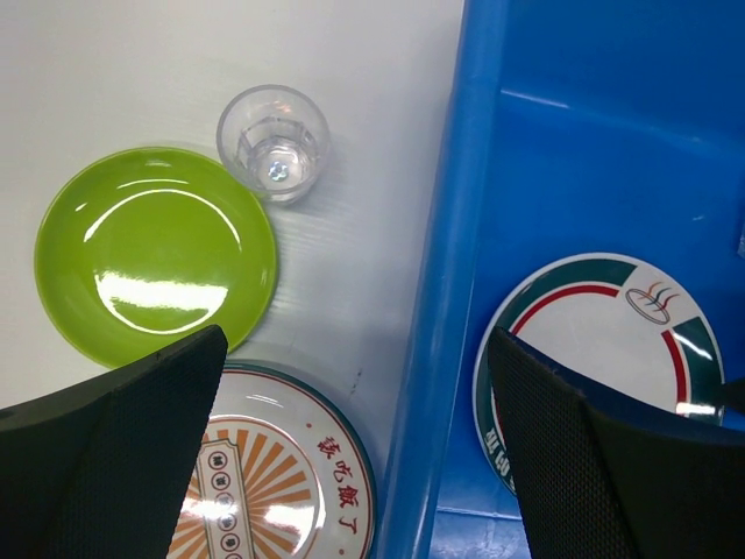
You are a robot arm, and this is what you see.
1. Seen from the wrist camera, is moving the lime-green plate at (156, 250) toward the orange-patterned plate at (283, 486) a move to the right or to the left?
right
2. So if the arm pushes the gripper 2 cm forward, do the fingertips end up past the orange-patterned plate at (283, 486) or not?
yes
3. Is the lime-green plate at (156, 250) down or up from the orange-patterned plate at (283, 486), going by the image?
up
